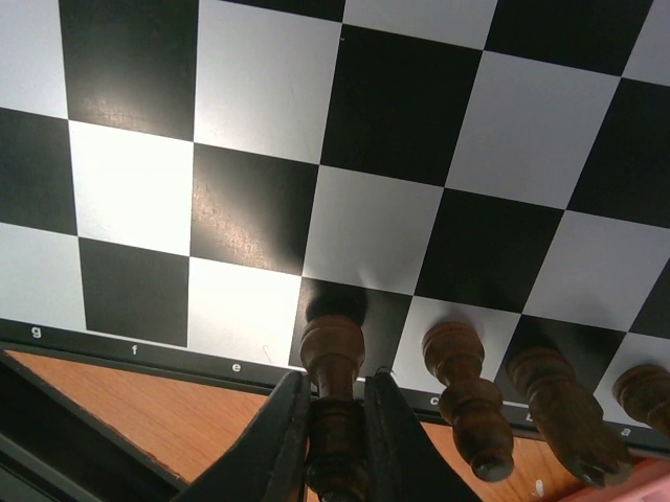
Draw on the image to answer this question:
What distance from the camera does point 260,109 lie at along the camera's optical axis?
0.318 ft

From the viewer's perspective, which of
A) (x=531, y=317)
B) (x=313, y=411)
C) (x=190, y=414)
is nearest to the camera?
(x=313, y=411)

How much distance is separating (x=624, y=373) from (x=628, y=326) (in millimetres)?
17

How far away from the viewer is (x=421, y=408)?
131 millimetres

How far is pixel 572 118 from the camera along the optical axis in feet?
0.309

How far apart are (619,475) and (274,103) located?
0.371 feet

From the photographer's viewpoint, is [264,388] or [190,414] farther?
[190,414]

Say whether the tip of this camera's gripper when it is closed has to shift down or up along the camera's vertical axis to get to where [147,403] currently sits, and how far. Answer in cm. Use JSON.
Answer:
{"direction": "down", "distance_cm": 2.6}

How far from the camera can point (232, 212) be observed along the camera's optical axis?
0.107 meters

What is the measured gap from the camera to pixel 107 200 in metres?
0.108

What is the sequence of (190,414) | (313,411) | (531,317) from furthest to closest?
1. (190,414)
2. (531,317)
3. (313,411)

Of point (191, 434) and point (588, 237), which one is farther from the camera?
point (191, 434)

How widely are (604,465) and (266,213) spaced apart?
0.097 metres

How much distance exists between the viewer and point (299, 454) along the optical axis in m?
0.071

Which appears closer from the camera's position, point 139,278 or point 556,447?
point 556,447

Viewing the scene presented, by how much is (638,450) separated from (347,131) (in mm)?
139

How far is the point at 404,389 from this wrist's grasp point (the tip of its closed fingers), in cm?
4.0

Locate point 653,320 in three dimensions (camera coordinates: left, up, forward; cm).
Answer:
(-9.0, -2.0, 11.5)

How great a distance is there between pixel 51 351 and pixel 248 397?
67mm

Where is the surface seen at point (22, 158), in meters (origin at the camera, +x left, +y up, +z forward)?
(0.081, 0.024, 0.105)

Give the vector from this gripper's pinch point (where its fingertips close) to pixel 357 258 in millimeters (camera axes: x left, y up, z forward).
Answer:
(-5, 32, 16)

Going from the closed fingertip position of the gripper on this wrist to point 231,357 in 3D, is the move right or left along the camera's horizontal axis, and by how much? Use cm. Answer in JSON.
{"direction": "left", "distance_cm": 3.3}

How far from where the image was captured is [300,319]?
120mm

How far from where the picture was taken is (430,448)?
0.199ft

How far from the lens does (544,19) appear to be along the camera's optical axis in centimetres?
8.6

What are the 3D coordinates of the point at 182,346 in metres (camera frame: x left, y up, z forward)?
(0.047, -0.030, 0.126)

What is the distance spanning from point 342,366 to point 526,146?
0.068 metres
